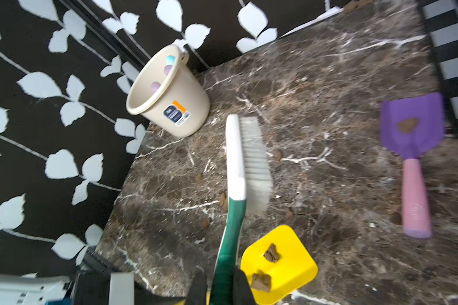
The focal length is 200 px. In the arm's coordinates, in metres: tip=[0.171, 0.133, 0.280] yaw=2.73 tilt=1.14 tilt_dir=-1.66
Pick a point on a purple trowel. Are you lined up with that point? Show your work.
Purple trowel: at (411, 129)
Spot straight below the gripper: (218, 279)
Offset right in the image ~ 0.174 m
Offset up in the image ~ 0.198 m
Image right, in the arm's axes = (cos(yaw), sin(yaw)) = (cos(2.73), sin(2.73)) = (-0.916, 0.400)
Image up, in the arm's axes = (-sin(yaw), cos(yaw)) = (-0.400, -0.916)
Move = offset right * image right + offset up * image up = 0.174 * (-0.916, 0.400) + 0.198 * (-0.400, -0.916) = (-0.239, -0.112) m
Target = tip + move = (0.171, 0.133) + (-0.239, -0.112) = (-0.068, 0.021) m
Distance to move = sqrt((-0.239)**2 + (-0.112)**2) = 0.264 m
Lined up (within 0.02 m)? 0.264 >= 0.02, so no
